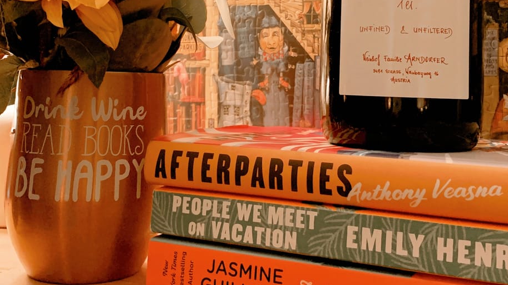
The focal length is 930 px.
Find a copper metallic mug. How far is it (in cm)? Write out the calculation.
Location: (82, 174)
Edges: (68, 283), (107, 73)
Size in pixels = sqrt((107 - 68)^2 + (283 - 73)^2) = 214 px
True size ≈ 11.3 cm
Depth = focal length * true size / size in pixels = 930 * 11.3 / 214 = 49.1 cm
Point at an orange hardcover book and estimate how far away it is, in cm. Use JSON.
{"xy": [393, 175], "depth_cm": 42.3}
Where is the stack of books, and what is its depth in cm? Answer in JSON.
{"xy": [390, 240], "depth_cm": 42.1}
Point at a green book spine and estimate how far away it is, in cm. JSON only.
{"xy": [386, 242], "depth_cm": 42.1}
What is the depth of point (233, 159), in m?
0.459
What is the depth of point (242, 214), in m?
0.455
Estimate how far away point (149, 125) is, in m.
0.522
